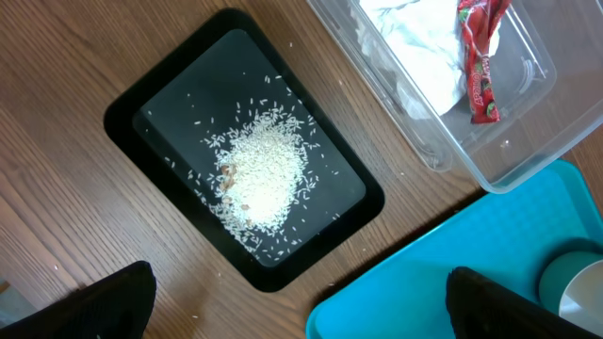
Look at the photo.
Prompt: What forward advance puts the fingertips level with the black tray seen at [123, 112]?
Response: About 26.3 cm along the axis.

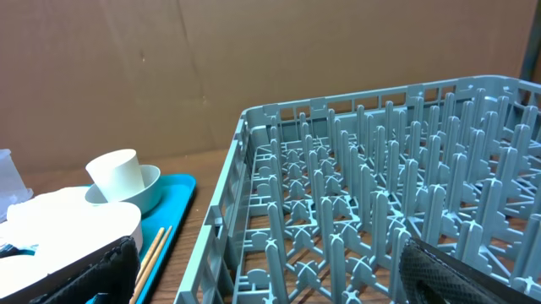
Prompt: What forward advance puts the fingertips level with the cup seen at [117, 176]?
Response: About 30.0 cm along the axis.

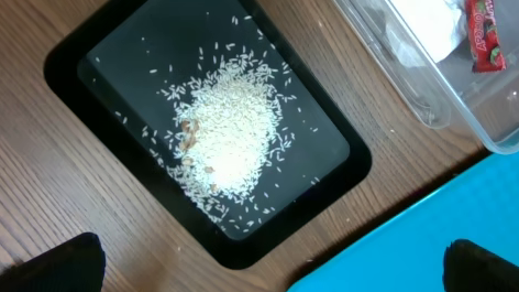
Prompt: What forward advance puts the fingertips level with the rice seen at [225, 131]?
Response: About 25.8 cm along the axis.

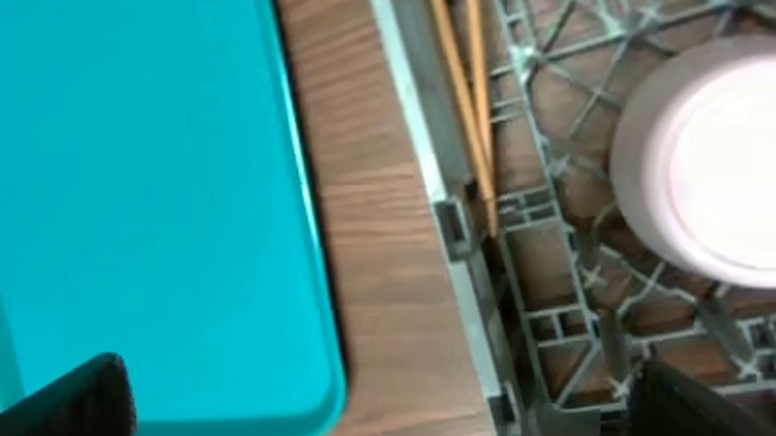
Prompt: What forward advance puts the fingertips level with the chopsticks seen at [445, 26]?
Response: About 27.8 cm along the axis.

